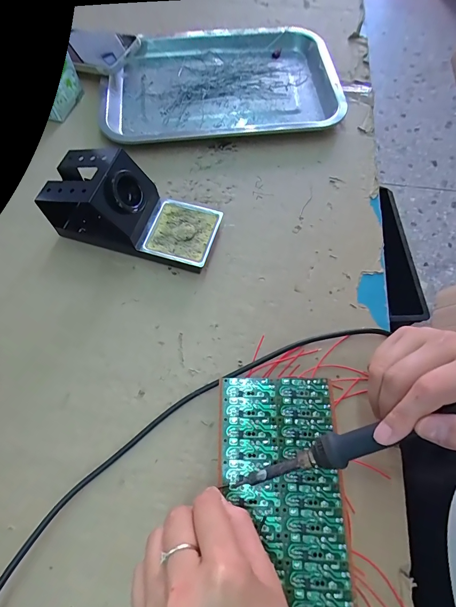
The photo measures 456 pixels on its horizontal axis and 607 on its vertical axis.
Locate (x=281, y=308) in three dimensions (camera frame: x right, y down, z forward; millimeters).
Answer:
(52, 5, 322)

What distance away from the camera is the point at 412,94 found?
147.3cm

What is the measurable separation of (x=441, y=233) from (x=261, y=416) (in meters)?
1.309

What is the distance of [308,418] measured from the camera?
0.268m

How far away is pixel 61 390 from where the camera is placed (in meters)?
0.289

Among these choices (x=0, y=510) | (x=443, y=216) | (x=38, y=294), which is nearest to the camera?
(x=0, y=510)

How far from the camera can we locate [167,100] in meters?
0.434

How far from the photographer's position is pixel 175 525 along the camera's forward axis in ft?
0.617

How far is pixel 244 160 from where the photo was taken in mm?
396

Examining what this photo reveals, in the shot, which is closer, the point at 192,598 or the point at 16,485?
the point at 192,598

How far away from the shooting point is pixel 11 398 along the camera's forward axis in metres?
0.287

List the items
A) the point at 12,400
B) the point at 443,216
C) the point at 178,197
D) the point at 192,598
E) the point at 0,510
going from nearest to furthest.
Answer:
the point at 192,598 → the point at 0,510 → the point at 12,400 → the point at 178,197 → the point at 443,216

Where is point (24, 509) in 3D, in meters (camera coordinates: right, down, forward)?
(-0.158, 0.160, 0.253)

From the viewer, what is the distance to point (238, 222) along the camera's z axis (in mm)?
362

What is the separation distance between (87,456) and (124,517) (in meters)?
0.055

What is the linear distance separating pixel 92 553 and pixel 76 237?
28.4cm

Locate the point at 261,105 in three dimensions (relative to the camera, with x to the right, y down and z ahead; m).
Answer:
(0.044, -0.262, 0.431)

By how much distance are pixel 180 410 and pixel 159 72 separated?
1.490 ft

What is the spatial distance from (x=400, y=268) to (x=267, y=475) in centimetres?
99.2

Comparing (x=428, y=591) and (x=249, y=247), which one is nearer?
(x=249, y=247)

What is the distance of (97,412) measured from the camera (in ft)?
0.927

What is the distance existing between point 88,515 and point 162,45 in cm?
57.9
